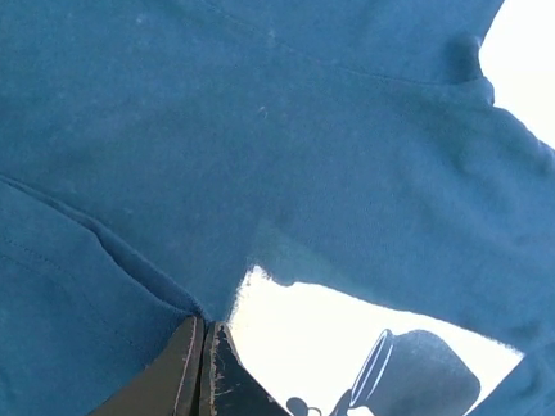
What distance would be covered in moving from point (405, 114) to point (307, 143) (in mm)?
51

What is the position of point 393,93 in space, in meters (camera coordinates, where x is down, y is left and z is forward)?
(-0.052, -0.052, 0.237)

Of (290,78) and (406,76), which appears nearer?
(290,78)

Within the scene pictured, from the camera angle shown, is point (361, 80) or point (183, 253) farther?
point (361, 80)

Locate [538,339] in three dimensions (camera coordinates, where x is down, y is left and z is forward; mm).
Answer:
(81, -159, 313)

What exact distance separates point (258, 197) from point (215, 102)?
0.044m

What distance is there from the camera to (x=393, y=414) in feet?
0.935

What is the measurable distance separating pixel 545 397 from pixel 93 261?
0.965 feet

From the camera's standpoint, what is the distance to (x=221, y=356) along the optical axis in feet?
0.352

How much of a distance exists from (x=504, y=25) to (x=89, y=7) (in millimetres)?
201

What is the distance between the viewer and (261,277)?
0.744ft

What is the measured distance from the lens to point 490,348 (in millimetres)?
303

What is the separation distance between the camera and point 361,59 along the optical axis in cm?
22.7

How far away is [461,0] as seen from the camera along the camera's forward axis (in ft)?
0.806

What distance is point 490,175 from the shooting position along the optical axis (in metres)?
0.275

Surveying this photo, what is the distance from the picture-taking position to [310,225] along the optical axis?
0.760ft

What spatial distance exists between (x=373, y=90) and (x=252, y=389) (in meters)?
0.173

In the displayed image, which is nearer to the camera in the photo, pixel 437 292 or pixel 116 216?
pixel 116 216

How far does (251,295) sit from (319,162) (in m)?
0.067

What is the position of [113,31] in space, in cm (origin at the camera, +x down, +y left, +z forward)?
(-6.3, 5.8, 17.8)

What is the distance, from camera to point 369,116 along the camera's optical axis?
235 millimetres

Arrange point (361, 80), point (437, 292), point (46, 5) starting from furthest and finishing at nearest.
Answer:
point (437, 292), point (361, 80), point (46, 5)

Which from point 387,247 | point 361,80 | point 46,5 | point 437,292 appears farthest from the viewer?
point 437,292
